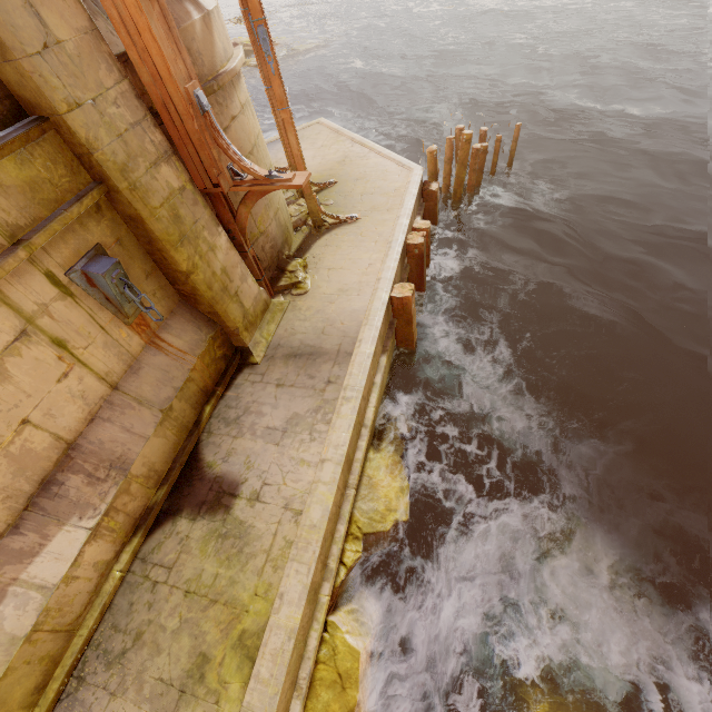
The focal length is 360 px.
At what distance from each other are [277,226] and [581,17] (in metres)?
29.7

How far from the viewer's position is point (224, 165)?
5.03 metres

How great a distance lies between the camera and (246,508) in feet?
15.3

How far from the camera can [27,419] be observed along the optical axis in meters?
3.71

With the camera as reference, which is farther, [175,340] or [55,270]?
[175,340]

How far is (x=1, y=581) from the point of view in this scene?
11.5 ft

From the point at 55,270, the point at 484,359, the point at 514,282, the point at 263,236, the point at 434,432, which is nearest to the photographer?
the point at 55,270

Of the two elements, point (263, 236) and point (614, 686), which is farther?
point (263, 236)

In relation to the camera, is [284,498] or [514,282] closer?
[284,498]

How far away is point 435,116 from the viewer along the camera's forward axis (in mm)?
17406

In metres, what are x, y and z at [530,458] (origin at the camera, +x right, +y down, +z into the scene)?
(3.33, 1.97, 6.80)

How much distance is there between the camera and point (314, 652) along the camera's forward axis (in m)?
4.16

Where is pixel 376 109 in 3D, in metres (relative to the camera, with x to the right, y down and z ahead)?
(1.11, -13.35, 19.28)

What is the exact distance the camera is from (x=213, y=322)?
5.80 meters

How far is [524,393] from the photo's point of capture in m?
7.66

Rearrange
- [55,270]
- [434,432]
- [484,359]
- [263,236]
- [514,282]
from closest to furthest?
[55,270], [263,236], [434,432], [484,359], [514,282]

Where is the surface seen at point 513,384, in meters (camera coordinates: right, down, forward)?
(3.46, 0.62, 7.83)

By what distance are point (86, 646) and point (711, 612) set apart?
7.98 metres

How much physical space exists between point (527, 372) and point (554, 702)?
5472mm

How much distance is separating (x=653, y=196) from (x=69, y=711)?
54.2 feet

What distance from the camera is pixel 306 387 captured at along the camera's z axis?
571 cm

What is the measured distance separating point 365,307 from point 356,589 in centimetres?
461

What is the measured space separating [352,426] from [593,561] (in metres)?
4.06
